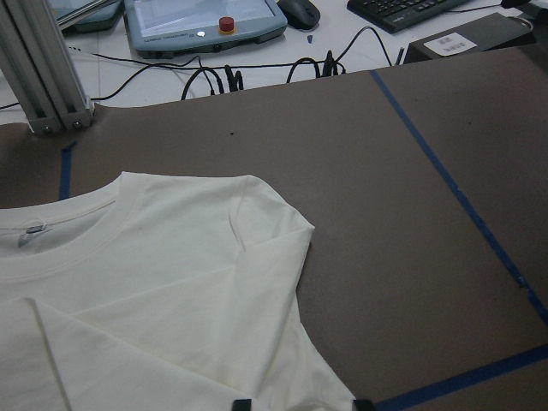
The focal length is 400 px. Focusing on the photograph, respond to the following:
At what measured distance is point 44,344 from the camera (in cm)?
31.1

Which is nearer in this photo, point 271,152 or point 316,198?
point 316,198

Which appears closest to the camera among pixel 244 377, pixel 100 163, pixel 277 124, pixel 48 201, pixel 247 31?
pixel 244 377

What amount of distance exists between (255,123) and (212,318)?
250 mm

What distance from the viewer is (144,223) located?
0.39m

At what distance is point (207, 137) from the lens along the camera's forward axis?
46.7 cm

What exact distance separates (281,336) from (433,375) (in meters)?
0.12

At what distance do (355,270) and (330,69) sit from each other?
0.38 meters

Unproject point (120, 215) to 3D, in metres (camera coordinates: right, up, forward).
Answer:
(-0.152, -0.007, 0.392)

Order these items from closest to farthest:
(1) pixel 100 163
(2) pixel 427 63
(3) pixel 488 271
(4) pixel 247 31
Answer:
(3) pixel 488 271
(1) pixel 100 163
(2) pixel 427 63
(4) pixel 247 31

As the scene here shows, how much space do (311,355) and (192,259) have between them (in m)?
0.14

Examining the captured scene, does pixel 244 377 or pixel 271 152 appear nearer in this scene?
pixel 244 377

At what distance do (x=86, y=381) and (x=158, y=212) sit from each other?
162 mm

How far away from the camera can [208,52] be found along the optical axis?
2.478ft

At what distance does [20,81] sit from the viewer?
404 millimetres

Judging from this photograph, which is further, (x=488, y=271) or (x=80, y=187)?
(x=80, y=187)

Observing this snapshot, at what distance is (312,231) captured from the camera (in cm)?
38.9

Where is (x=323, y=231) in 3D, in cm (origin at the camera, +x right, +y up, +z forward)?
(4.8, -2.3, 38.9)

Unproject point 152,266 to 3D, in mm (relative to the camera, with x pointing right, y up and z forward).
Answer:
(-110, -53, 360)

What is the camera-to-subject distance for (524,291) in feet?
1.16

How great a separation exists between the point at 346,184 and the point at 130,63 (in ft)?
1.71

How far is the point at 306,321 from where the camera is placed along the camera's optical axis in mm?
333

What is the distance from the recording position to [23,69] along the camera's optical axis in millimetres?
397
